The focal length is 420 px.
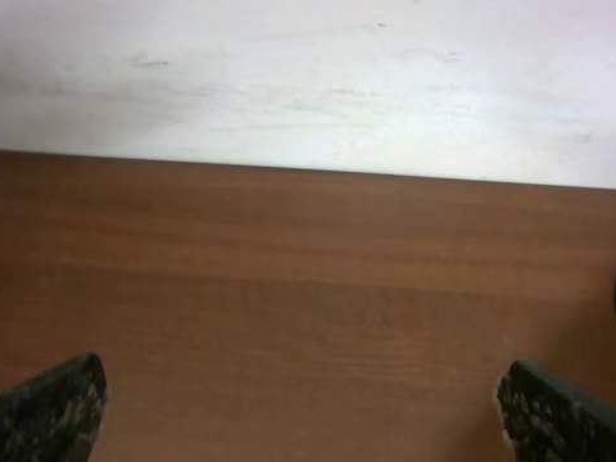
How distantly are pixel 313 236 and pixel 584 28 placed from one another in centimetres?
32.9

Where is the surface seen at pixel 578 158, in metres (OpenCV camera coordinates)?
(0.316, -0.085, 0.480)

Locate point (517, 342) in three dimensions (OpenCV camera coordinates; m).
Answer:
(0.234, 0.124, 0.459)

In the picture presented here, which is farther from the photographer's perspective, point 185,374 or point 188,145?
point 188,145

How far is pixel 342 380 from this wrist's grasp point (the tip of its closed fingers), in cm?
37.4

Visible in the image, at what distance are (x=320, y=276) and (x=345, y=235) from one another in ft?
0.20

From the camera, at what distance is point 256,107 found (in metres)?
0.45

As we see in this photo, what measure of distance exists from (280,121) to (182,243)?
0.19 m

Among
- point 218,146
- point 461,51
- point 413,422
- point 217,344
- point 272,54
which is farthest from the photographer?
point 218,146

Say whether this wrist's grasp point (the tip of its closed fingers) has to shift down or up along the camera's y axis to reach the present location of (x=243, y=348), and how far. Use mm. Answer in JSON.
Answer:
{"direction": "down", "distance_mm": 95}

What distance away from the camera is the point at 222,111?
0.46 m

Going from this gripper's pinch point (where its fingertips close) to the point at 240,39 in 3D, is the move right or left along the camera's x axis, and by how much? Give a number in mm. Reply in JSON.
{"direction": "left", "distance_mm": 59}

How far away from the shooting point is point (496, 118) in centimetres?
43.0

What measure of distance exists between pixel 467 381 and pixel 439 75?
1.036 feet

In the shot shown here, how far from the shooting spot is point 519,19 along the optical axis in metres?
0.32

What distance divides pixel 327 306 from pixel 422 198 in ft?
0.61

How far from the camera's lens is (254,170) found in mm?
552

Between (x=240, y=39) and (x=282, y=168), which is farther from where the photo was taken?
(x=282, y=168)

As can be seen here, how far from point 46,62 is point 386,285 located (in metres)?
0.43

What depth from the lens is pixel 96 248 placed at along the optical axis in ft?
1.68

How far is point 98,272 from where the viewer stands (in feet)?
1.63

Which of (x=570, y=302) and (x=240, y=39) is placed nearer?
(x=240, y=39)

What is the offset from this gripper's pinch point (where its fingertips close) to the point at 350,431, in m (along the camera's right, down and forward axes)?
(0.044, 0.172, 0.330)

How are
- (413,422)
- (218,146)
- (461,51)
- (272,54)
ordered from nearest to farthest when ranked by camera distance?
1. (461,51)
2. (272,54)
3. (413,422)
4. (218,146)

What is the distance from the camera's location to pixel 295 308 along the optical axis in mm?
477

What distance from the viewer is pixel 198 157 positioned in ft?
1.80

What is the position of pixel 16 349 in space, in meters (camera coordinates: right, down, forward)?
(-0.325, 0.132, 0.463)
